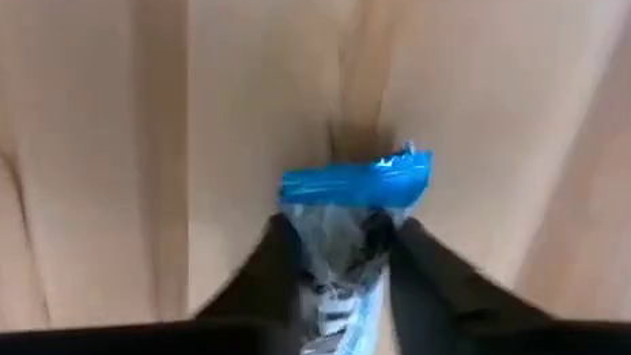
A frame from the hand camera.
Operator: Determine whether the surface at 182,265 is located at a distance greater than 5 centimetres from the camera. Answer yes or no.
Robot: Yes
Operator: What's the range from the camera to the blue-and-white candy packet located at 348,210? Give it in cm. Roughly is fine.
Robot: I'd say 10 centimetres.
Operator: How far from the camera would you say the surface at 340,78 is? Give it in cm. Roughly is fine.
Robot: I'd estimate 10 centimetres.
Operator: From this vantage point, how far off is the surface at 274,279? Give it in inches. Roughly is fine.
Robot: 3 inches, roughly.
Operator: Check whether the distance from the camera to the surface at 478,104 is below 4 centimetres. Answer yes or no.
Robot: No
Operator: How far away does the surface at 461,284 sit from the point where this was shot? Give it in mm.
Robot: It's 71 millimetres away.
